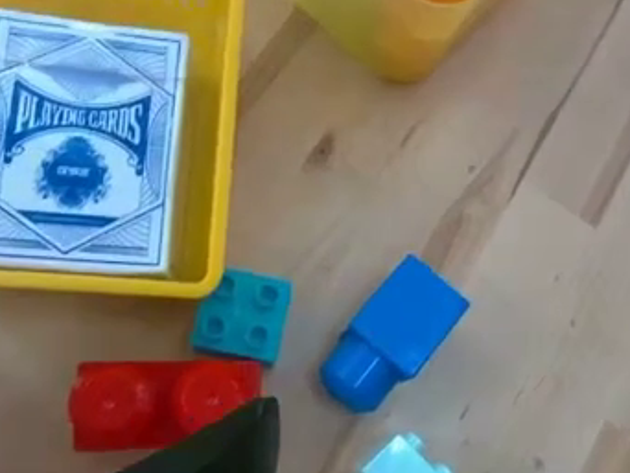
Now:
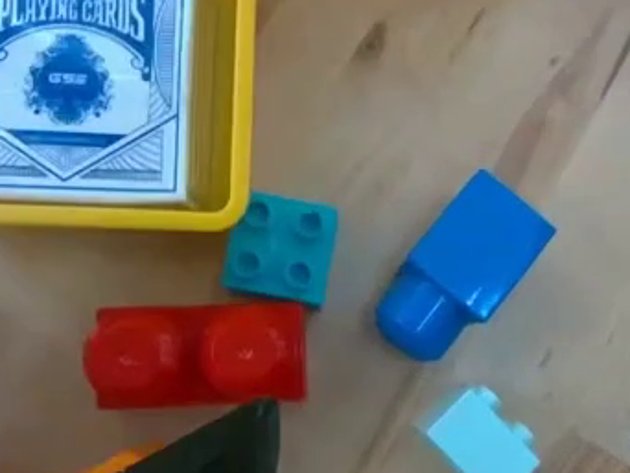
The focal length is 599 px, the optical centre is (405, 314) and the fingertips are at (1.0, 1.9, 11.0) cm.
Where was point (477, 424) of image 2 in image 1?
[405, 464]
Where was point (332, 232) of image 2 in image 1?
[286, 302]
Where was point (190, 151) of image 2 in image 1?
[173, 233]
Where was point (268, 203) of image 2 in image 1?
[234, 277]
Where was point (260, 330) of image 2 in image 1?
[224, 381]
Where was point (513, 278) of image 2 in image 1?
[435, 343]
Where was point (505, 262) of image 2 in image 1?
[429, 329]
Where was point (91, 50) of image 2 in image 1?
[94, 149]
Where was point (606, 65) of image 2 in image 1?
[514, 173]
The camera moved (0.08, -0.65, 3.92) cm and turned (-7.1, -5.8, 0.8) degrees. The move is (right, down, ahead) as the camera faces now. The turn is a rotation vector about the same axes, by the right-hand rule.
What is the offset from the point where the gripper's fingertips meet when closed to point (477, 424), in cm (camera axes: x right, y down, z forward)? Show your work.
Match in image 1: (405, 464)
Lens distortion: small
Corrected for the turn = (405, 464) rotated by (7.1, 5.8, -0.8) degrees = (467, 387)
Parallax in y = 387 − 424 = -37 px
Pixels from centre = 387 − 314 = 73 px
Depth = (focal length × move down − pixels from centre × move ahead) ÷ parallax = (599 × (-0.65) − 73 × 3.92) ÷ (-37) = (-389.35 − 286.16) ÷ (-37) = -675.51 ÷ (-37) = 18.3 cm
Right of the camera = (x − centre x) × depth ÷ focal length = (477 − 405) × 18.3 ÷ 599 = 2.2 cm
Down from the camera = (y − centre y) × depth ÷ focal length = (424 − 314) × 18.3 ÷ 599 = 3.4 cm
From the fingertips = (right, down, depth) − fingertips = (2.2, 3.4, 18.3) − (1.0, 1.9, 11.0) = (1.2, 1.5, 7.3) cm
Between the fingers? no
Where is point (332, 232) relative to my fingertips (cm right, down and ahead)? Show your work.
Match in image 1: (286, 302)
Lens distortion: small
Corrected for the turn = (286, 302) rotated by (7.1, 5.8, -0.8) degrees = (347, 229)
Parallax in x = 347 − 332 = 15 px
Pixels from centre = 347 − 405 = -58 px
Depth = (focal length × move right − pixels from centre × move ahead) ÷ parallax = (599 × 0.08 − (-58) × 3.92) ÷ 15 = (47.92 − (-227.36)) ÷ 15 = 275.28 ÷ 15 = 18.4 cm
Right of the camera = (x − centre x) × depth ÷ focal length = (332 − 405) × 18.4 ÷ 599 = -2.2 cm
Down from the camera = (y − centre y) × depth ÷ focal length = (232 − 314) × 18.4 ÷ 599 = -2.5 cm
From the fingertips = (right, down, depth) − fingertips = (-2.2, -2.5, 18.4) − (1.0, 1.9, 11.0) = (-3.2, -4.4, 7.4) cm
Between the fingers? no
